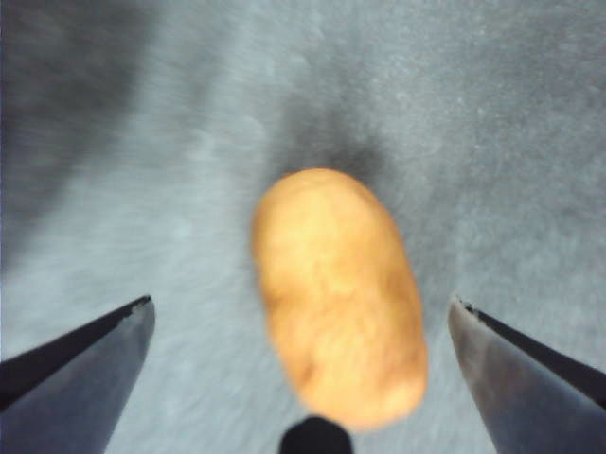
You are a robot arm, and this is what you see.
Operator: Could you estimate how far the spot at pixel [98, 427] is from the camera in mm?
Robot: 98 mm
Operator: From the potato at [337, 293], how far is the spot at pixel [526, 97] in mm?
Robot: 130 mm
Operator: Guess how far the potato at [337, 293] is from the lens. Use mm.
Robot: 136 mm
